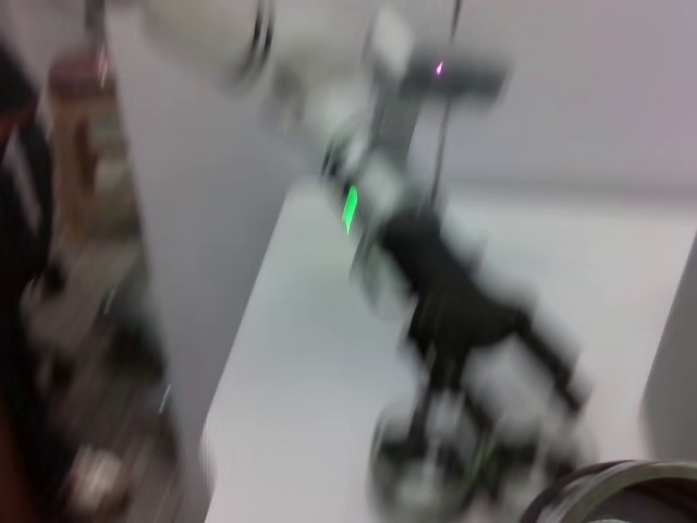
- distance from camera to the point at x=440, y=282 (cm): 44.8
- point-to-point distance the point at x=242, y=183–the point at x=307, y=266 (cm): 25.5
- range to the point at x=225, y=207 (cm): 89.9
- the point at x=149, y=116 camera range (cm): 83.0
